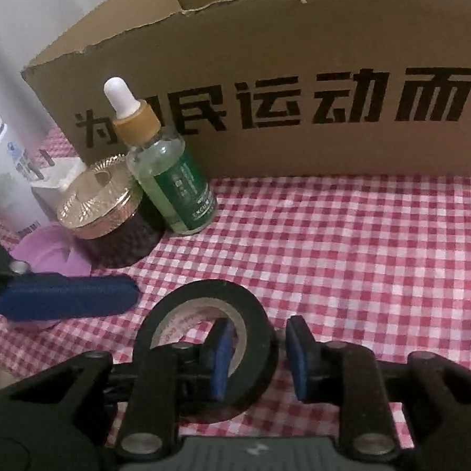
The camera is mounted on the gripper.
The tape roll is the goal: which vertical direction on screen gets the small bottle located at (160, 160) there?

down

Assess: is the small bottle too wide for a finger spread of 7 centimeters? Answer yes or no.

No

